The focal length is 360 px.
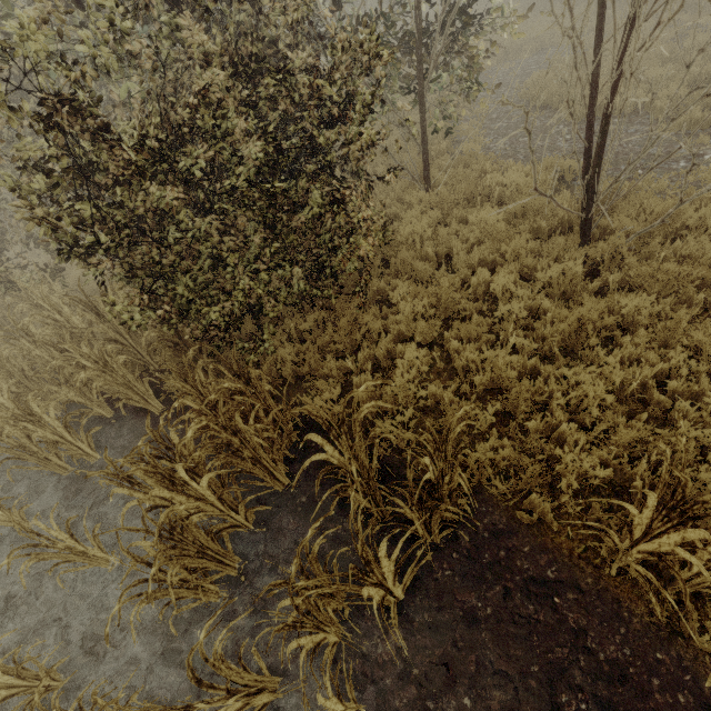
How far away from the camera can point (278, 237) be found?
5125mm

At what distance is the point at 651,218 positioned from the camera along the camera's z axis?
5.47 metres

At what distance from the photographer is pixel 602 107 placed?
30.4ft

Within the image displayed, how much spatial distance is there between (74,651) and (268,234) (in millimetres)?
5186

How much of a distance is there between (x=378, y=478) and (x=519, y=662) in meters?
2.01

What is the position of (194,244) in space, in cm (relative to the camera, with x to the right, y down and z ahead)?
(-190, -131, 420)

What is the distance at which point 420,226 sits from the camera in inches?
260

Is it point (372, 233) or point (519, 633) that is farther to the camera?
point (372, 233)

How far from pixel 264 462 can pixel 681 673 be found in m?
3.90

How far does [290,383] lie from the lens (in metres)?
5.59

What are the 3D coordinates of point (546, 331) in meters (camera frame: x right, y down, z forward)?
(2.53, -0.32, 4.72)

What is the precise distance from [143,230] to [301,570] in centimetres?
414

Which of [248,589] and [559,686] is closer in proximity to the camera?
[559,686]

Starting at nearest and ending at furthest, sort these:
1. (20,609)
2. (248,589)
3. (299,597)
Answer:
(299,597) < (248,589) < (20,609)

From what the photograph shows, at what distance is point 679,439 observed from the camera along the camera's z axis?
2268 millimetres

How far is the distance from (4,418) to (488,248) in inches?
297

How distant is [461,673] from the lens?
296 centimetres

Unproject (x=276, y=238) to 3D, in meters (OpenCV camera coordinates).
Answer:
(-1.09, -1.60, 4.86)

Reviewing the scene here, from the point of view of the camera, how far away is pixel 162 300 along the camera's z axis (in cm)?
474

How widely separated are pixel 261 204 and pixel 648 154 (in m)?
8.57

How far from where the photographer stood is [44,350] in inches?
237

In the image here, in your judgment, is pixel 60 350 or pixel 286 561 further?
pixel 60 350

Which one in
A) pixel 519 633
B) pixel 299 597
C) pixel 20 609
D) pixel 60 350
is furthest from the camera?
pixel 60 350
